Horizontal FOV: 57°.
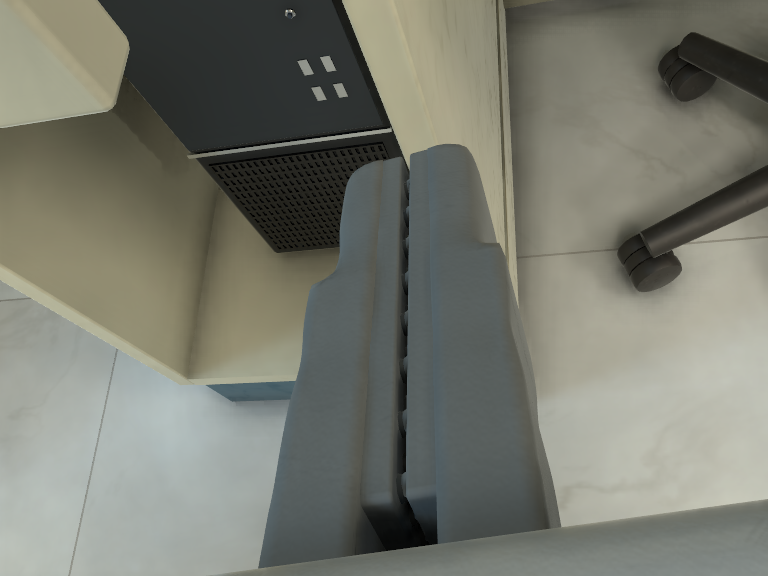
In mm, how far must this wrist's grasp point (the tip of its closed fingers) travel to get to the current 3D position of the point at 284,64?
326

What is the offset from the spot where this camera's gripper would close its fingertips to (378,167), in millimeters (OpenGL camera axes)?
(-9, -6, 23)

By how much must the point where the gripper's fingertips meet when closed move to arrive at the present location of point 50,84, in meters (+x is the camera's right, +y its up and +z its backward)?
(-0.060, 0.005, 0.033)

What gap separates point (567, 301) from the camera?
0.72m

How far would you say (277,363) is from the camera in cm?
63.9

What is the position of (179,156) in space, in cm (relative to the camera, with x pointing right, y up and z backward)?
(-19.6, 12.6, -67.3)

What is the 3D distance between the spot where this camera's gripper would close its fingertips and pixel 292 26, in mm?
303

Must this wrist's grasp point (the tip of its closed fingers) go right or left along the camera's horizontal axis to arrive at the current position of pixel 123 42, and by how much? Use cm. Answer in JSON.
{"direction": "left", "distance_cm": 5.2}

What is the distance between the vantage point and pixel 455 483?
66 millimetres

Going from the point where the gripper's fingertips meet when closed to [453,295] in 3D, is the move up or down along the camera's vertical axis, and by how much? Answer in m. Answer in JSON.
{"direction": "down", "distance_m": 0.028}

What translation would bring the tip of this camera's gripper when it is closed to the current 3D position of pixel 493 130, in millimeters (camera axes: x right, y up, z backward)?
(89, 111, -474)

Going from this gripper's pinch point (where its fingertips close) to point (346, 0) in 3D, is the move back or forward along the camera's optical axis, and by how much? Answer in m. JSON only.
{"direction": "forward", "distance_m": 0.100}

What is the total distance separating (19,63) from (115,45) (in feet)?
0.05

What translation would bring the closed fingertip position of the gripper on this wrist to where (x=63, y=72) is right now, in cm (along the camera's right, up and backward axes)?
(-5.7, 0.6, 3.5)

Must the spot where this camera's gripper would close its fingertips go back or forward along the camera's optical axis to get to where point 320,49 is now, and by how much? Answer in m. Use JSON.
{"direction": "forward", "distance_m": 0.284}

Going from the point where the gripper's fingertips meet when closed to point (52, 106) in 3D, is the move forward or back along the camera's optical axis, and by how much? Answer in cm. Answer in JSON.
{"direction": "back", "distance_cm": 2.8}

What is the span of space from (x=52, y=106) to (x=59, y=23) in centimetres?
1.6

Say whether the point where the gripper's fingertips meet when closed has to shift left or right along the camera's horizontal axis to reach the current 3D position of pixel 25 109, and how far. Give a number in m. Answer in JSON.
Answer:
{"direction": "left", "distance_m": 0.067}

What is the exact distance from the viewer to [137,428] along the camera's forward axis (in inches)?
30.85
